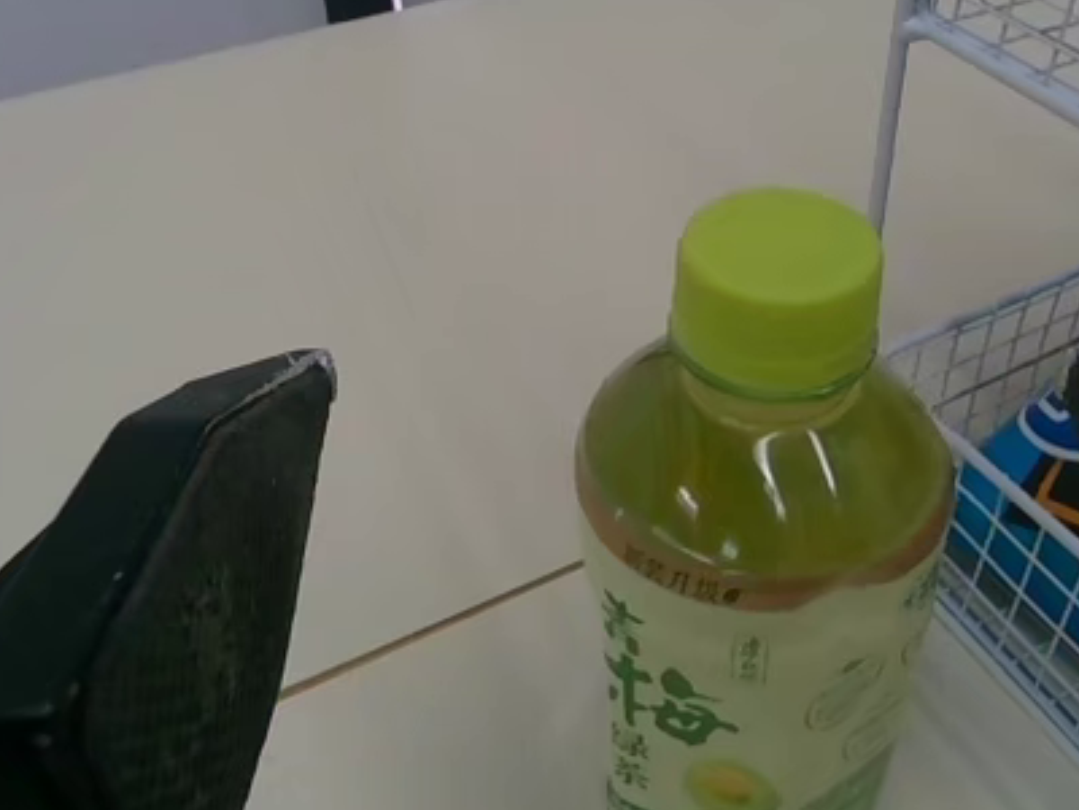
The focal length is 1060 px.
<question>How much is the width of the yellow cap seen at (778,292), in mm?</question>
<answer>28 mm</answer>
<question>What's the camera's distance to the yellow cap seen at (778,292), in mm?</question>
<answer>143 mm</answer>
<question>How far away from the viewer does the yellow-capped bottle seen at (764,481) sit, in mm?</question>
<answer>158 mm</answer>
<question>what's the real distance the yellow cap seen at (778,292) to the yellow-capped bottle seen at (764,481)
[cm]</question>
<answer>3.2 cm</answer>
